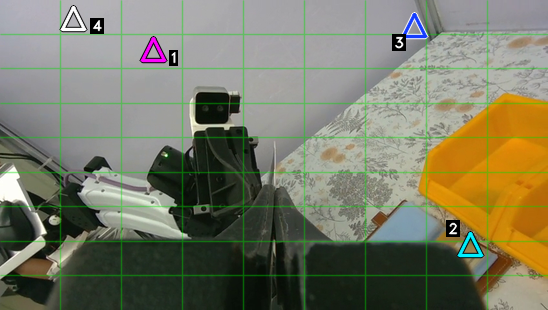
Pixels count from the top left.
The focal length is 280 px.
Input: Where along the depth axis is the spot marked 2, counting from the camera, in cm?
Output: 35.1
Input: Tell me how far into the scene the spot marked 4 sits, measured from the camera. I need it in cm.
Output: 57.4
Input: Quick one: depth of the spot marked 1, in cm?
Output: 63.6
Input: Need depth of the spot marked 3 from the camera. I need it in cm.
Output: 79.9
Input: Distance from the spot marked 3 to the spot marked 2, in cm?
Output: 68.4
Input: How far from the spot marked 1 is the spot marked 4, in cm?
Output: 15.6
